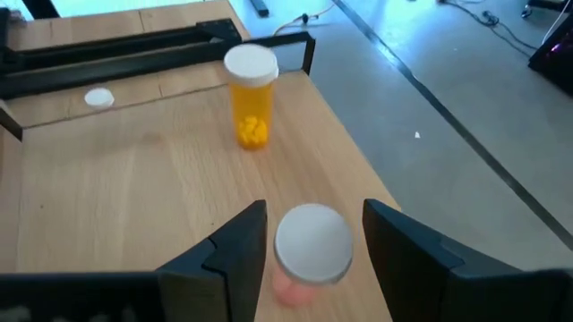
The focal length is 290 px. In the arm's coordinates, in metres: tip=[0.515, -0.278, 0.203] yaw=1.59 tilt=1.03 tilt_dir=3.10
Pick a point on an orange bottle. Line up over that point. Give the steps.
Orange bottle: pixel (249, 97)
Where the gripper would land: (321, 210)
Offset right in the picture ≈ -0.034 m
Offset up in the picture ≈ 0.067 m
Picture right, in the arm's axes = (cos(yaw), sin(yaw)) = (cos(1.59), sin(1.59)) = (-0.019, 1.000)
Picture up, in the arm's axes = (-sin(yaw), cos(yaw)) = (-1.000, -0.019)
Move = offset right × picture right + offset up × picture up = -0.034 × (-0.019, 1.000) + 0.067 × (-1.000, -0.019) = (-0.066, -0.035) m
Target = tip + move = (0.515, -0.278) + (-0.066, -0.035) = (0.449, -0.313) m
Length of the move = √((-0.066)² + (-0.035)²) = 0.075 m
Lined up to begin with (within 0.02 m)? 0.075 ≥ 0.02, so no
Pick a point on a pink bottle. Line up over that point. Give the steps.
Pink bottle: pixel (308, 250)
Where the gripper would land: (321, 210)
Offset right in the picture ≈ -0.006 m
Offset up in the picture ≈ -0.019 m
Picture right, in the arm's axes = (cos(yaw), sin(yaw)) = (cos(1.59), sin(1.59)) = (-0.019, 1.000)
Picture up, in the arm's axes = (-sin(yaw), cos(yaw)) = (-1.000, -0.019)
Move = offset right × picture right + offset up × picture up = -0.006 × (-0.019, 1.000) + (-0.019) × (-1.000, -0.019) = (0.019, -0.006) m
Target = tip + move = (0.515, -0.278) + (0.019, -0.006) = (0.534, -0.284) m
Length of the move = √(0.019² + (-0.006)²) = 0.01992 m
Lined up to begin with (within 0.02 m)? 0.01992 < 0.02, so yes
